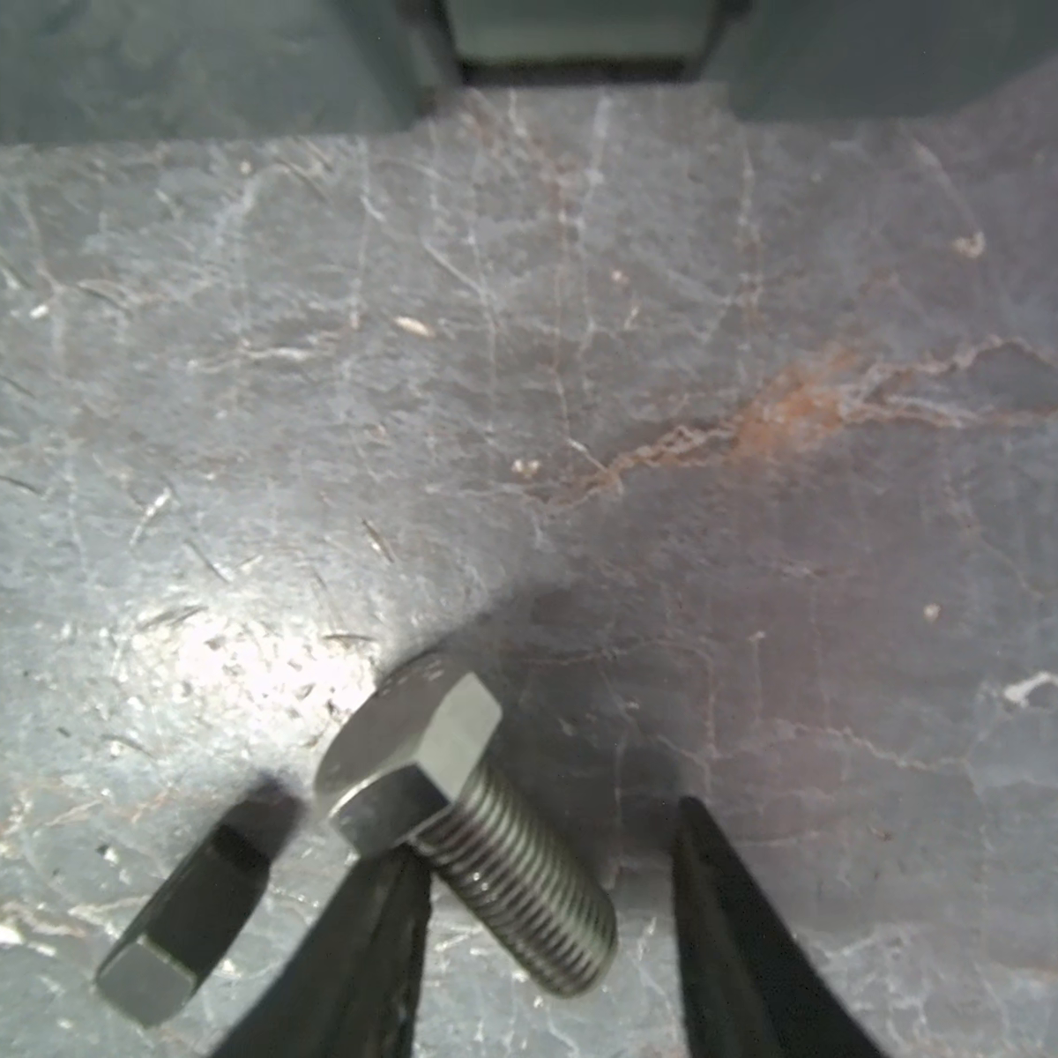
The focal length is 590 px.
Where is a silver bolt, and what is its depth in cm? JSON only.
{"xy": [409, 784], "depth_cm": 7.3}
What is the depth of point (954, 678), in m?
0.09
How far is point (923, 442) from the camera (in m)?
0.09
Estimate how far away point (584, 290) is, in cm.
8.2
